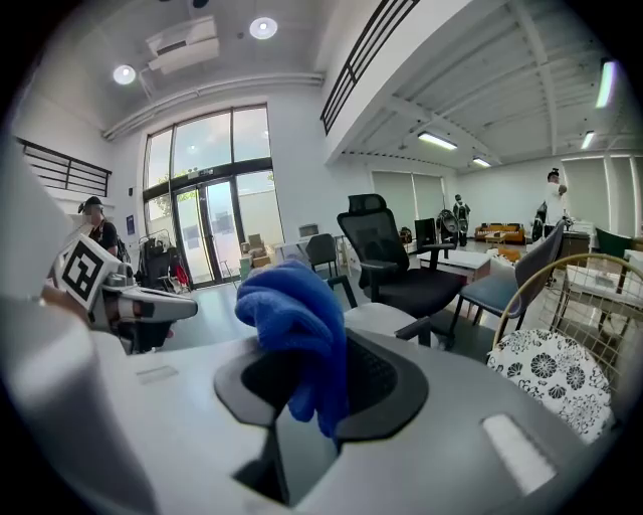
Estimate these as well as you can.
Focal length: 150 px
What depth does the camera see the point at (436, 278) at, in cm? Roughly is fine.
82 cm
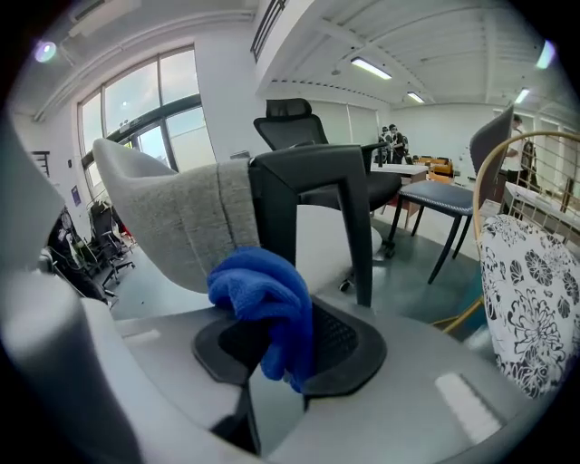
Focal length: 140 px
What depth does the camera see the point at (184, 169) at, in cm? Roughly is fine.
239 cm
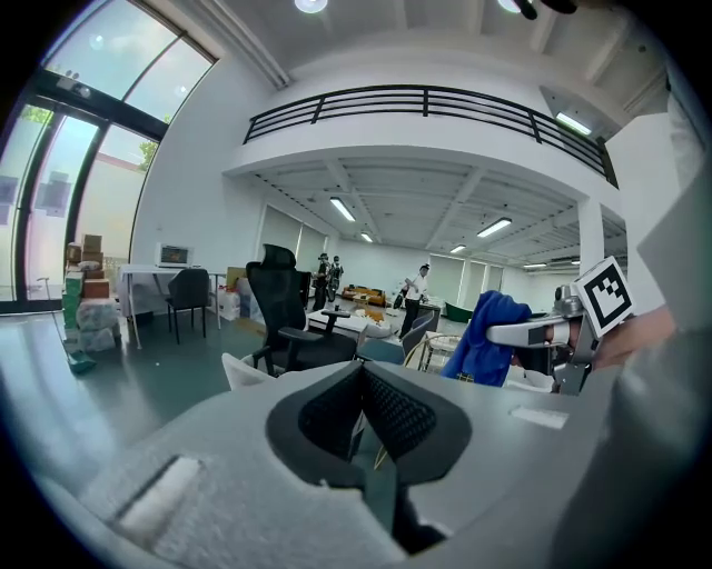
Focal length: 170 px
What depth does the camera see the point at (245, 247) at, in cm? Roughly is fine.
299 cm
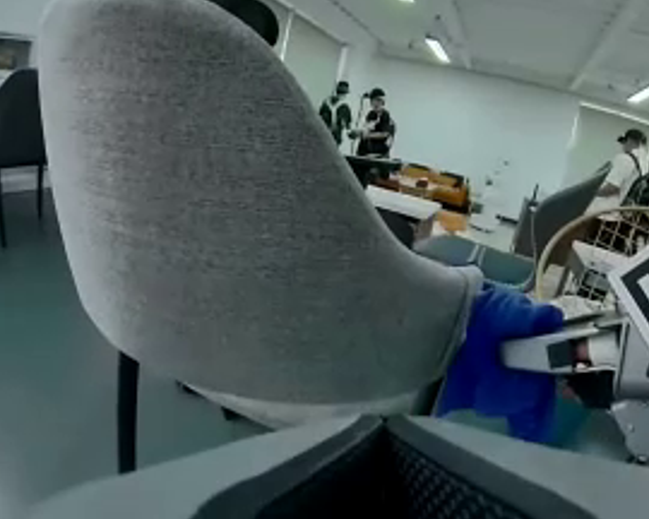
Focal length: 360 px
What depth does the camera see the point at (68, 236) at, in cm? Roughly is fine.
27 cm
